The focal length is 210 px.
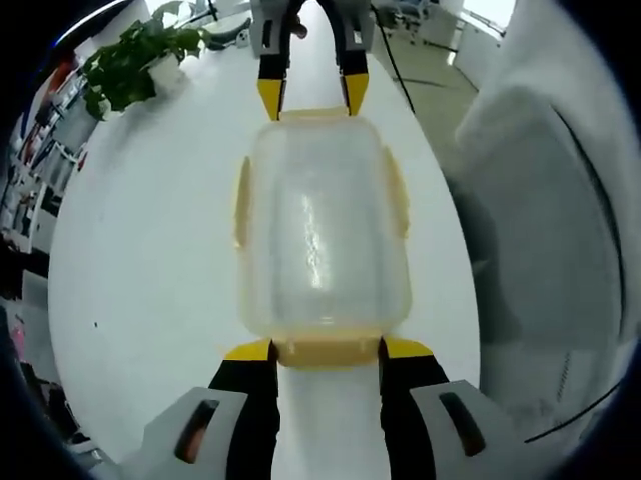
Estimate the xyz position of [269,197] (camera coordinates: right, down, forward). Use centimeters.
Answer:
(-5.5, -4.2, 20.0)

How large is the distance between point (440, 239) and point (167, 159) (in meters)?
0.421

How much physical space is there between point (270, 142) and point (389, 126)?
16.6 cm

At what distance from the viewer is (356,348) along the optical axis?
116 mm

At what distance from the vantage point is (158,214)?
236mm

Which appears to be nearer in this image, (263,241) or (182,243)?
(263,241)

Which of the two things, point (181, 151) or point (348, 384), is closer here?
point (348, 384)

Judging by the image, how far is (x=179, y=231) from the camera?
0.226 metres

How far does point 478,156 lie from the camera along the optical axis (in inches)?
7.88

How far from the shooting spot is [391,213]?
19.4cm

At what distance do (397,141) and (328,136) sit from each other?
9.9 cm

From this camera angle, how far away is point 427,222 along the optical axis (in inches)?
8.62

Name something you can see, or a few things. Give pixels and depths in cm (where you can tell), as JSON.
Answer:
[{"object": "white table", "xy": [151, 251], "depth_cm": 22.0}, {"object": "clear plastic food container", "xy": [322, 225]}, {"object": "side latches", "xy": [241, 200]}]

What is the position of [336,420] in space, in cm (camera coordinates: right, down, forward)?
(1.0, 18.6, 16.1)

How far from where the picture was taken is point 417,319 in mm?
190

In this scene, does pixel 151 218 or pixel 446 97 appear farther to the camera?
pixel 446 97

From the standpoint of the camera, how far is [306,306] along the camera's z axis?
0.166m

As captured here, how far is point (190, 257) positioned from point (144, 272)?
0.093 m
